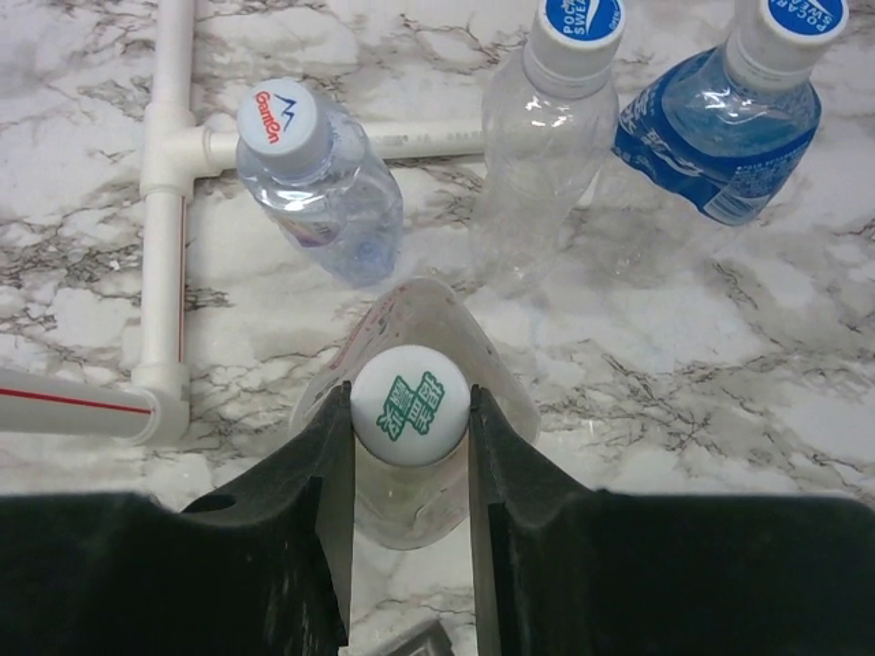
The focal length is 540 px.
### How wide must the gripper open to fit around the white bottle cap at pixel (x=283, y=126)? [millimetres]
36 millimeters

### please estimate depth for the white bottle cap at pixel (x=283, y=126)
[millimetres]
195 millimeters

